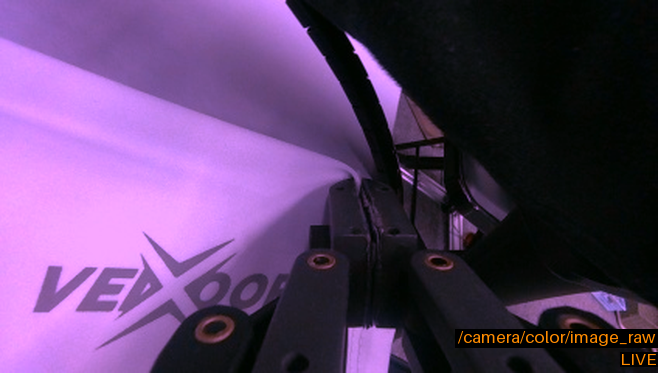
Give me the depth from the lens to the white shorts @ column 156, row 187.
95mm
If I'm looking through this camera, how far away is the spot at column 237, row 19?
147mm
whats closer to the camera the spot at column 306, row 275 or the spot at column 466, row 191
the spot at column 306, row 275
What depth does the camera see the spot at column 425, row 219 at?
1232mm
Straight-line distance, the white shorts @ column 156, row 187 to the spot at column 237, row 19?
90mm
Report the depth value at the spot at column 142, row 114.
94mm
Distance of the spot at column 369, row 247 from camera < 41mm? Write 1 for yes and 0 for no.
0
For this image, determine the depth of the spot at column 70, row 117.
86mm
